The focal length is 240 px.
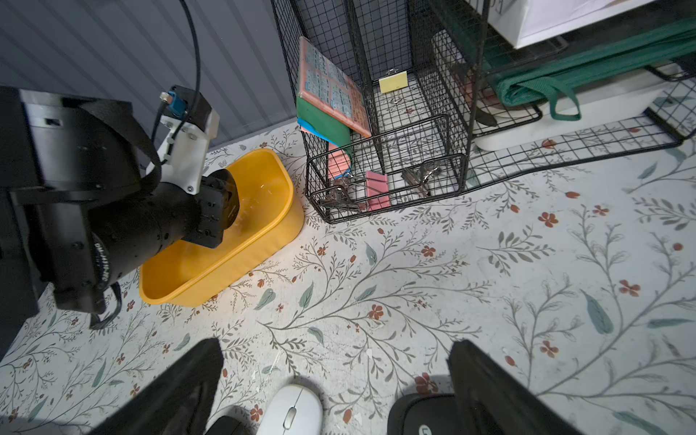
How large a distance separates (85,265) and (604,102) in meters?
0.469

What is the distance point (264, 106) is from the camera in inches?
21.01

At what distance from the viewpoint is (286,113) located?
0.546 m

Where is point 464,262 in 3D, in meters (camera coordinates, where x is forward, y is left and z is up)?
(0.274, -0.143, -0.052)

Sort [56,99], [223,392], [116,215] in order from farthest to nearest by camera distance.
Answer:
[223,392]
[116,215]
[56,99]

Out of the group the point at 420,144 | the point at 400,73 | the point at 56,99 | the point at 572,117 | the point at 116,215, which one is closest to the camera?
the point at 56,99

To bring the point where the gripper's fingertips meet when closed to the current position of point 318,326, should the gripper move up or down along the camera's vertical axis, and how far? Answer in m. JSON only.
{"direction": "down", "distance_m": 0.076}

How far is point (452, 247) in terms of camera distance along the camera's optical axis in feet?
0.942

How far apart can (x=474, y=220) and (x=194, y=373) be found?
30.6cm

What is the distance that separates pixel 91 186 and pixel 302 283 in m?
0.231

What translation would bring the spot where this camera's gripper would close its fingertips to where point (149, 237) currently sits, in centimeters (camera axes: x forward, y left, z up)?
(9.8, 15.0, 3.2)

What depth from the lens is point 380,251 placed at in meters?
0.315

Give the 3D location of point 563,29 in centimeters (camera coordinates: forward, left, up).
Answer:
(18.8, -17.5, 13.2)

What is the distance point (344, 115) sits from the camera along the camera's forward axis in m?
0.373

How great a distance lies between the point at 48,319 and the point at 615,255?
873 millimetres

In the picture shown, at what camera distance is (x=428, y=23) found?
1.349ft

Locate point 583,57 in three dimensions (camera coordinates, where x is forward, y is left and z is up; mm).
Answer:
(209, -212, 125)

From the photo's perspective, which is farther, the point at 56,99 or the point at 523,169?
the point at 523,169

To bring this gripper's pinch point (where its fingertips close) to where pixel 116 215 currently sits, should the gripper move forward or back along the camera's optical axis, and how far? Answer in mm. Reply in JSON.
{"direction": "forward", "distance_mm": 80}

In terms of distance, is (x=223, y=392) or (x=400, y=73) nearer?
(x=223, y=392)

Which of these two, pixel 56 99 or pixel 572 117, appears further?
pixel 572 117

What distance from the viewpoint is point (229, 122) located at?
561 millimetres

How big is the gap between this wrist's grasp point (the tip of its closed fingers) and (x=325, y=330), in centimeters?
20.7

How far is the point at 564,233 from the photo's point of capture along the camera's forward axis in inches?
10.05

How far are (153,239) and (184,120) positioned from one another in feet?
0.359

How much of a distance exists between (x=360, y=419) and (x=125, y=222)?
0.844 feet

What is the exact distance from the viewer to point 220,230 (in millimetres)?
265
